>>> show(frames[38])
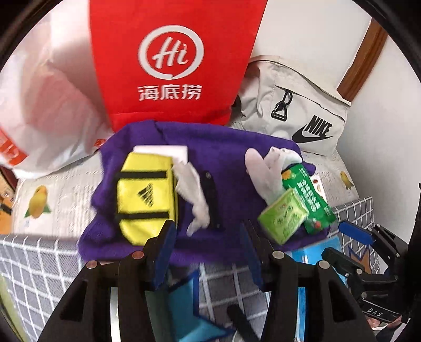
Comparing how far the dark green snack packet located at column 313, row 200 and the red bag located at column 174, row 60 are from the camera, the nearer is the red bag.
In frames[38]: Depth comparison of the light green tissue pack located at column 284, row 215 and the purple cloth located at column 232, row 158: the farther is the purple cloth.
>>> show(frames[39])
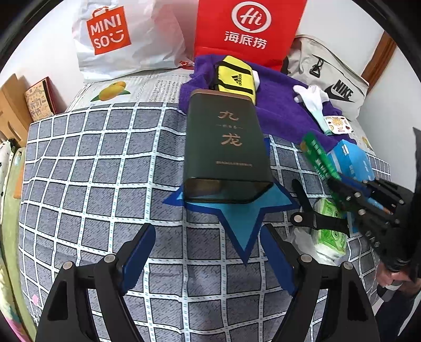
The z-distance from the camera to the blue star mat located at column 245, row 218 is 17.6cm.
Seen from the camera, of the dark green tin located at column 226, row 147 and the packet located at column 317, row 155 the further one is the packet.
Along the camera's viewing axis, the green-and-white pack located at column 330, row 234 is 14.7cm out.
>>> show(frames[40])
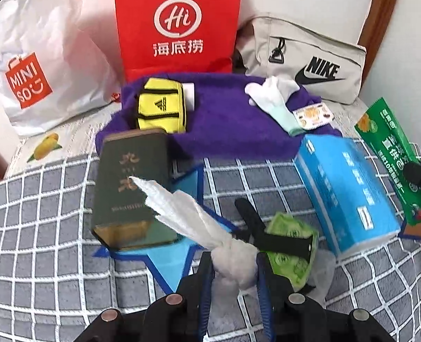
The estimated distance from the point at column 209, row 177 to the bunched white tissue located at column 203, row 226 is 15.2cm.
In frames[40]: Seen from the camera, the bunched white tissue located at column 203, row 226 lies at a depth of 12.2cm.
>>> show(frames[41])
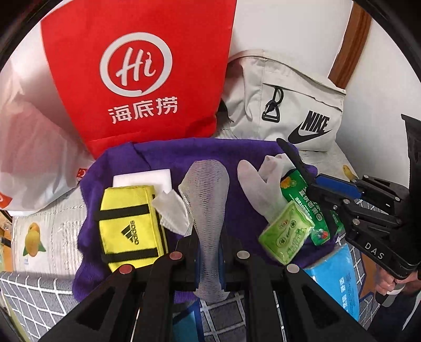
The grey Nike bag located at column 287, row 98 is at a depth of 22.6cm.
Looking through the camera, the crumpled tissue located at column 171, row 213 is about 17.2cm away.
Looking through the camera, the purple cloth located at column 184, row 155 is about 25.0cm away.
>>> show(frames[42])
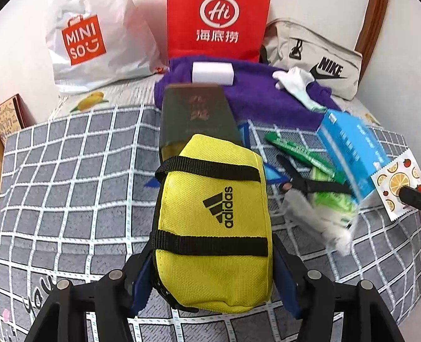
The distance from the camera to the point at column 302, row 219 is 19.0cm.
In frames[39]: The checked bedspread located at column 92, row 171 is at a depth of 17.0cm.
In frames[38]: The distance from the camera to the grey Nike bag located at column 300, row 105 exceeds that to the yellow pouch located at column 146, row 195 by 7.5cm.
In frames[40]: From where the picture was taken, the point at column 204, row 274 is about 8.8cm away.
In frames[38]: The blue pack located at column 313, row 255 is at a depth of 16.5cm.
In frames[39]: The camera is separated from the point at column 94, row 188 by 16.2cm.
